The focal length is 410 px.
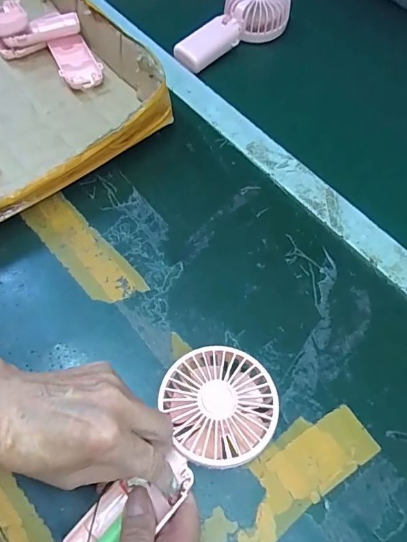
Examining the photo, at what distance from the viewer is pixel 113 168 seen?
44.6 centimetres

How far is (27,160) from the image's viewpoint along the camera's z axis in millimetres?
443

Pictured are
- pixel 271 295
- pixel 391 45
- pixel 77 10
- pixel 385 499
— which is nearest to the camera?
pixel 385 499

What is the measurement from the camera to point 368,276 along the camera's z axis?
0.420 m

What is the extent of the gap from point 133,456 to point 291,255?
0.262 metres

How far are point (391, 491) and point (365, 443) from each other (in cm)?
3.8

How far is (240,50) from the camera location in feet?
1.887

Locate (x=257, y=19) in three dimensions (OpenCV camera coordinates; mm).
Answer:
(72, -339, 565)

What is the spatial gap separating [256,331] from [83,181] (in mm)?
241

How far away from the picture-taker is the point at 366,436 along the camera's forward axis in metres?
0.346

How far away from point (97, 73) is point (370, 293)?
0.402 meters

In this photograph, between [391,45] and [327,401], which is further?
[391,45]

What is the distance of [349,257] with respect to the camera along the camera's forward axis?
1.404ft

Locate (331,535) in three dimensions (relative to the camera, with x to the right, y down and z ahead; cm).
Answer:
(9.5, 19.8, 30.8)

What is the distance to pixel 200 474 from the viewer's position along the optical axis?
1.030 feet

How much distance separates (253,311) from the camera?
388 mm

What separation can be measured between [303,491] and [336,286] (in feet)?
0.621

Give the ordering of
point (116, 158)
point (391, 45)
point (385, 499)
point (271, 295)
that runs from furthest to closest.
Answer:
1. point (391, 45)
2. point (116, 158)
3. point (271, 295)
4. point (385, 499)

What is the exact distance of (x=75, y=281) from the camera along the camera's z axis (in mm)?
380

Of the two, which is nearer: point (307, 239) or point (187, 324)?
point (187, 324)

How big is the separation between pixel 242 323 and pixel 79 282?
0.519 feet

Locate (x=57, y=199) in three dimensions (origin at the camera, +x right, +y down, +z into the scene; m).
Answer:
(-0.153, -0.074, 0.419)

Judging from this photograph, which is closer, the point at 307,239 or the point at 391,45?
the point at 307,239
